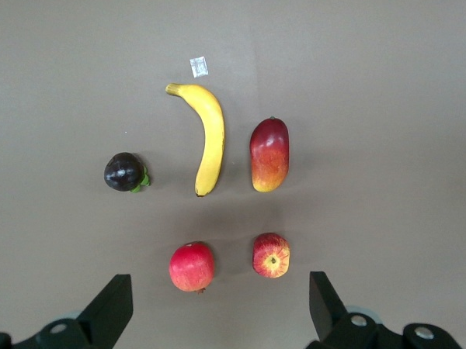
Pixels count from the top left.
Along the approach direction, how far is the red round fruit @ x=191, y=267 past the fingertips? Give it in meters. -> approximately 0.312 m
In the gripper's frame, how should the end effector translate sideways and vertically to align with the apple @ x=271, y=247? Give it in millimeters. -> 58 mm to the right, 100 mm down
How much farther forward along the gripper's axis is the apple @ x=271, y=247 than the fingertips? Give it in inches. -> approximately 12.6 in
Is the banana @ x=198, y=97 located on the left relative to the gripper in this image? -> yes
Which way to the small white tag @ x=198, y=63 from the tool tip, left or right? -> left
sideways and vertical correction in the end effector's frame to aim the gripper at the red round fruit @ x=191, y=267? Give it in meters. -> 0.072 m to the left, 0.131 m down
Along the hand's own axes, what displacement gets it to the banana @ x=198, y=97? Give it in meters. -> 0.058 m to the left, 0.143 m up, 0.320 m forward
